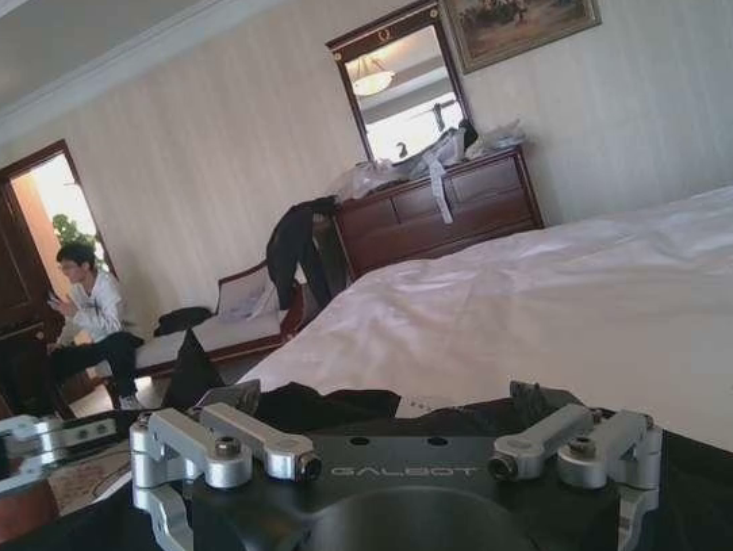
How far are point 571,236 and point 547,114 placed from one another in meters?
2.17

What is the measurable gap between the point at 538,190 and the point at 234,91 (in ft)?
7.12

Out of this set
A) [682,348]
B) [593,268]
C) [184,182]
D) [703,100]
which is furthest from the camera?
[184,182]

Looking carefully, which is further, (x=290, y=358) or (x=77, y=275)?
(x=77, y=275)

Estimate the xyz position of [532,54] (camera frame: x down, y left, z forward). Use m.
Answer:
(-1.306, -0.979, 3.121)

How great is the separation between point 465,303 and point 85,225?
13.910 feet

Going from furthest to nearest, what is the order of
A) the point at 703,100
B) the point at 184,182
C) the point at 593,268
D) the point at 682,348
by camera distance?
the point at 184,182 > the point at 703,100 > the point at 593,268 > the point at 682,348

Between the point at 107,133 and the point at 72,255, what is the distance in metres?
1.19

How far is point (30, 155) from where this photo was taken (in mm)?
4310

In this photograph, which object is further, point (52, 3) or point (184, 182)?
point (184, 182)

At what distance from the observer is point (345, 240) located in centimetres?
319.8

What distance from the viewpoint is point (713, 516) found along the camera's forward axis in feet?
0.85

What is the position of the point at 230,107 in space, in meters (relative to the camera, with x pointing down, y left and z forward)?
(-1.189, 0.963, 3.724)

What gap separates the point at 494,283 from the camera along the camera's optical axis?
1042mm

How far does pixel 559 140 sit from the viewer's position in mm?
3178

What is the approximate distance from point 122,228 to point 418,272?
3.47 meters

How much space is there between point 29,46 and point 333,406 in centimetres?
393.9

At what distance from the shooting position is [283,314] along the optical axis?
3095mm

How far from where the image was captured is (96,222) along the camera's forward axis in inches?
168.10

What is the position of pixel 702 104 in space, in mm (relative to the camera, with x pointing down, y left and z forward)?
(-947, -1863, 2929)

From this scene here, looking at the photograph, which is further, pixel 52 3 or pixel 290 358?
pixel 52 3

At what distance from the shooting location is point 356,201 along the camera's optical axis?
312.2 cm

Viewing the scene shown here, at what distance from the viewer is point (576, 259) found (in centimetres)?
99.6
